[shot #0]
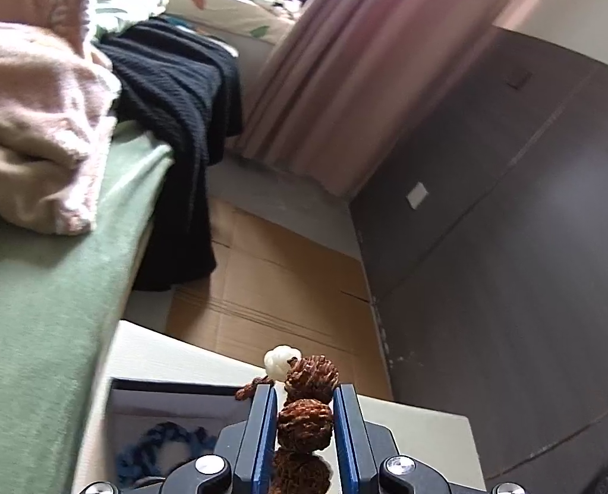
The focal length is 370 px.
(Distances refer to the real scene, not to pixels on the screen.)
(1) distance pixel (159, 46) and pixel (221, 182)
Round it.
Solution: 25 in
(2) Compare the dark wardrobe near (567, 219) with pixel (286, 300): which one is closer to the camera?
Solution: The dark wardrobe near (567, 219)
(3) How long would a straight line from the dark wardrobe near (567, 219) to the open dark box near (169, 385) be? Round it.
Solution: 35 in
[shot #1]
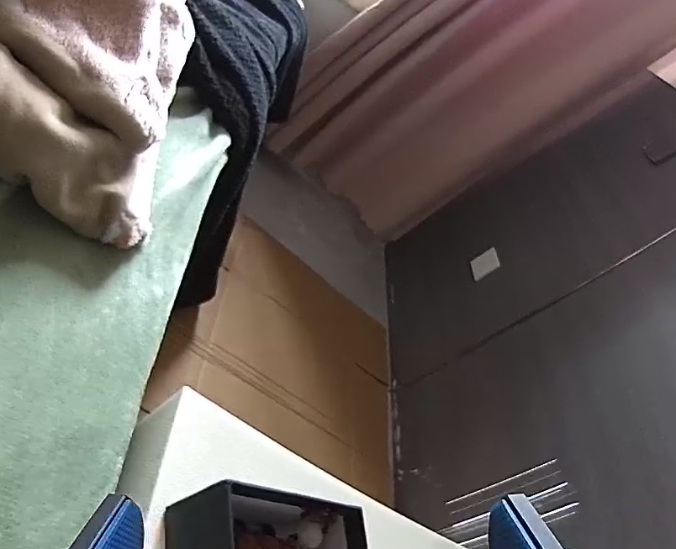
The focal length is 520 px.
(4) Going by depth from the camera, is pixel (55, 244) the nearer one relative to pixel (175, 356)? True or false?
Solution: True
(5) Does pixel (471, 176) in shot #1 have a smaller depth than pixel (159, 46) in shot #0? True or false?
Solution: False
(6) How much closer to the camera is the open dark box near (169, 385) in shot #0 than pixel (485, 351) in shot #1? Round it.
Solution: 40 in
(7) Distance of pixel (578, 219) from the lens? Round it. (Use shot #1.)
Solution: 49 in
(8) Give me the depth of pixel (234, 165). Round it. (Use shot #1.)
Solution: 24 in
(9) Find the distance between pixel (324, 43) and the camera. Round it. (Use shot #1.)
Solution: 53 in
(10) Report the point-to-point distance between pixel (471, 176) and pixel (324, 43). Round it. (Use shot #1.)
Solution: 24 in
